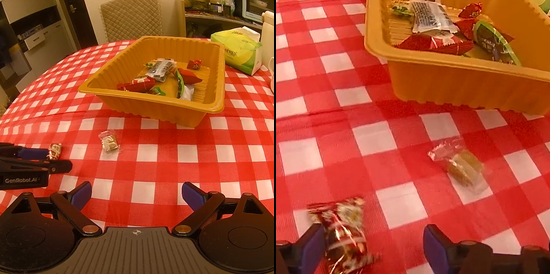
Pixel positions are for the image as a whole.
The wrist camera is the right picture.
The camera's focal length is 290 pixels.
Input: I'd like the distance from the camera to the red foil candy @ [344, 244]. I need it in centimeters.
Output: 14.3 cm.
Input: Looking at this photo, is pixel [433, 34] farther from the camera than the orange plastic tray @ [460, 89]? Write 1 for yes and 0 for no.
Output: 1
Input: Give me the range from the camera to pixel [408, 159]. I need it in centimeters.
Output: 21.2 cm.
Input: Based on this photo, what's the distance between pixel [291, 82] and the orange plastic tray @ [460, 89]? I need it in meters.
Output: 0.147 m.
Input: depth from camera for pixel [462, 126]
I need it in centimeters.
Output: 24.4 cm.
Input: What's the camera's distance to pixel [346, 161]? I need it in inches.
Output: 7.9 in.
